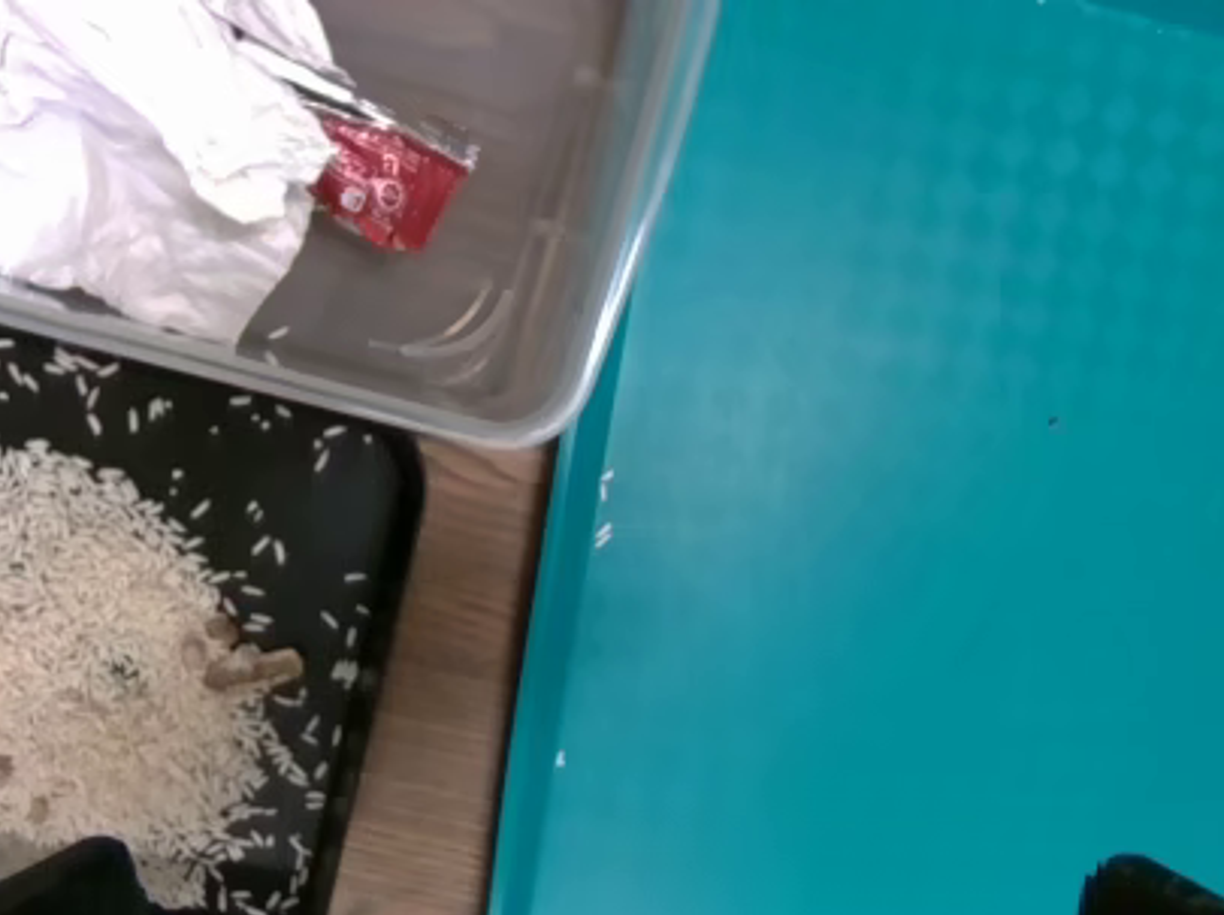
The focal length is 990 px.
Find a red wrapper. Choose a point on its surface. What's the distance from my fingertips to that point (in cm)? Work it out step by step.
Where the fingertips would meet: at (608, 895), depth ≈ 9.5 cm
Red wrapper: at (388, 188), depth ≈ 26.4 cm
Ahead = object depth - fingertip depth = 26.4 - 9.5 = 16.9 cm
Right of the fingertips ≈ -6.1 cm
Down from the fingertips ≈ -13.1 cm
Straight-line distance = √(ahead² + right² + down²) = √(16.9² + (-6.1)² + (-13.1)²) = 22.2 cm
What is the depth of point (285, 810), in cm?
31.9
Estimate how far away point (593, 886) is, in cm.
33.7
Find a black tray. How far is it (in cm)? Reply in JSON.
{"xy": [358, 514], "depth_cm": 31.1}
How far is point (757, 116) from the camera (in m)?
0.312
